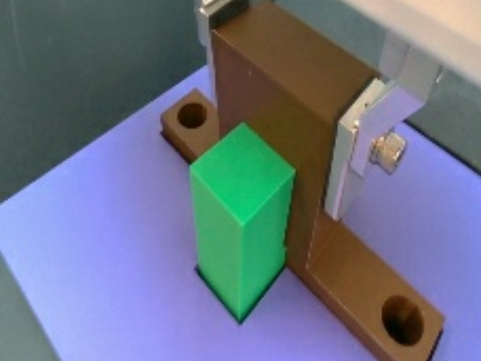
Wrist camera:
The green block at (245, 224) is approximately 4.0 centimetres in width.
